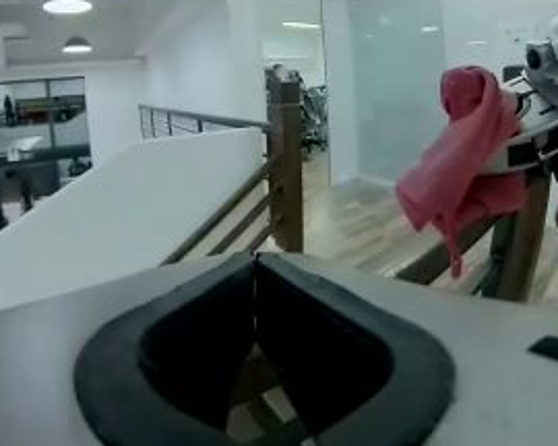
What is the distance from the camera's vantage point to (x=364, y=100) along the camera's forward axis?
373.6 centimetres

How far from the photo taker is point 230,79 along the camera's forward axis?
2967 mm

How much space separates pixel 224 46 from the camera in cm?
290.9

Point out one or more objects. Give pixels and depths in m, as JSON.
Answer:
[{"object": "pink cloth", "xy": [466, 157], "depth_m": 0.212}, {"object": "newel post", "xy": [286, 166], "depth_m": 2.140}, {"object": "dark wooden handrail", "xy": [432, 263], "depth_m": 0.453}, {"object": "white sloping wall", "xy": [54, 219], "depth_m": 1.695}]

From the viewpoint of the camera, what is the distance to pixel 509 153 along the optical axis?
213 millimetres

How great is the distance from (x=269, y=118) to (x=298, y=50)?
190.4cm

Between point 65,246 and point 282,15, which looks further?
point 282,15

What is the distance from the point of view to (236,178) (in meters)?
2.114

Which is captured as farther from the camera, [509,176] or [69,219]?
[69,219]

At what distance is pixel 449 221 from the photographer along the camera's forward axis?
0.769 feet

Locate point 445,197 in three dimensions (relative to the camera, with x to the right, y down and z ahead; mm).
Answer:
(123, -13, 225)

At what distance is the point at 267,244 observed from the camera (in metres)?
2.449

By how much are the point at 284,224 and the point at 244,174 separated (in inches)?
17.95

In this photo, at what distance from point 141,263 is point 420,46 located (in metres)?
3.293

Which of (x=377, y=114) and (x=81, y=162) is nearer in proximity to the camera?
(x=377, y=114)

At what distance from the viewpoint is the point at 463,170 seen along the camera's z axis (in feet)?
0.706

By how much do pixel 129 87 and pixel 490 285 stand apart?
7.945 m

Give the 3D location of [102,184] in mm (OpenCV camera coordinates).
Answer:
(-1063, -174, 1751)
